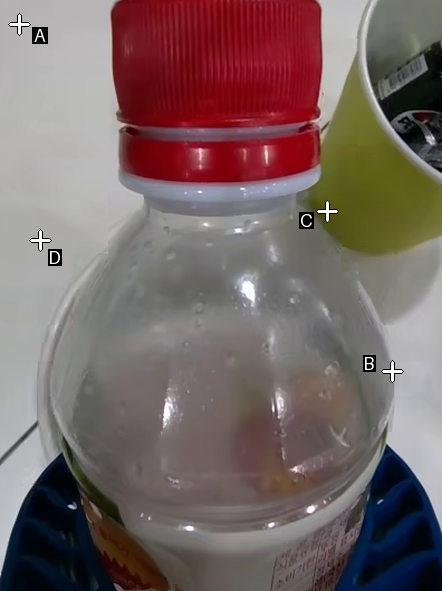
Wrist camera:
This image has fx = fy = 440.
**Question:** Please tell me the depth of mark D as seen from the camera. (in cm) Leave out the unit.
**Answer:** 46.5

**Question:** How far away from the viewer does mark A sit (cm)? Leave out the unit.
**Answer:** 50.1

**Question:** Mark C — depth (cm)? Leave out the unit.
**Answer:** 47.5

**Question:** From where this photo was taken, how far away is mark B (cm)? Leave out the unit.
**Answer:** 49.0

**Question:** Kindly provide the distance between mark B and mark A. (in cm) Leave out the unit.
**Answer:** 58.0

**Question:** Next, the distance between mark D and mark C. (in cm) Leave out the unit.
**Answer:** 30.8

